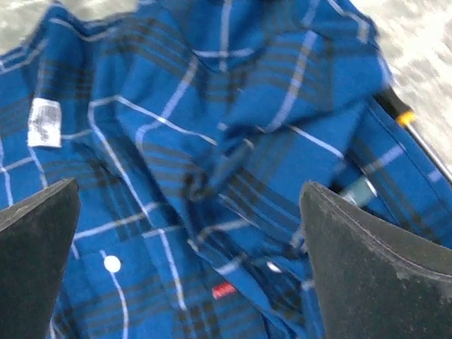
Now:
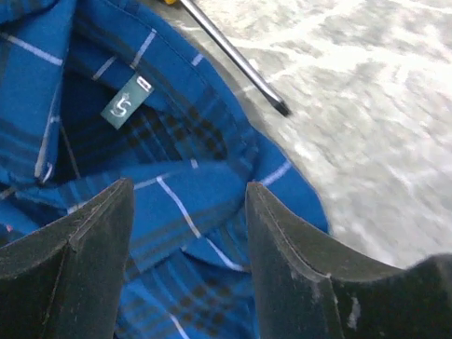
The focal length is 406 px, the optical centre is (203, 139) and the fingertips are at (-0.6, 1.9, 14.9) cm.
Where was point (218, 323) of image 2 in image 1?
out of view
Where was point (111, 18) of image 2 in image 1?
[372, 130]
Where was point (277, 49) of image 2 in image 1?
out of view
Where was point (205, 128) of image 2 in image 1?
[423, 234]
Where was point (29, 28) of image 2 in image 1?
[313, 124]
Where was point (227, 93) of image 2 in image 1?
out of view
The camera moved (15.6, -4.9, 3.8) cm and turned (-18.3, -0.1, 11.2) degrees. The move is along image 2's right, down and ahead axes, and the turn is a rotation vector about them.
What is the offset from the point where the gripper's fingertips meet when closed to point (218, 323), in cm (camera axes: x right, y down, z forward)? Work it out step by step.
In image 1: out of view, so can't triangulate
Depth: about 24.4 cm
Right of the camera = (x - centre x) * depth / focal length = (218 - 203) * 24.4 / 406 = 0.9 cm
Down from the camera = (y - centre y) * depth / focal length = (323 - 139) * 24.4 / 406 = 11.1 cm
From the fingertips = (right, down, depth) - fingertips = (0.9, 11.1, 24.4) - (-0.6, 1.9, 14.9) = (1.5, 9.2, 9.5) cm
If I closed now, would that point be between the fingertips? no
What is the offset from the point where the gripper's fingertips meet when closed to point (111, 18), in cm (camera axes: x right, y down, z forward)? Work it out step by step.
In image 1: (372, 130)
Lens distortion: small
Without the rotation = (372, 130) rotated by (18.3, 0.1, -11.2) degrees = (367, -41)
Parallax in x = 367 - 111 = 256 px
Pixels from centre = 367 - 203 = 164 px
Depth = (focal length * move right - pixels from centre * move ahead) / parallax = (406 * 15.6 - 164 * 3.8) / 256 = (6333.6 - 623.2) / 256 = 5710.4 / 256 = 22.3 cm
Right of the camera = (x - centre x) * depth / focal length = (111 - 203) * 22.3 / 406 = -5.1 cm
Down from the camera = (y - centre y) * depth / focal length = (18 - 139) * 22.3 / 406 = -6.6 cm
From the fingertips = (right, down, depth) - fingertips = (-5.1, -6.6, 22.3) - (-0.6, 1.9, 14.9) = (-4.5, -8.5, 7.4) cm
If I closed now, would that point be between the fingertips? no
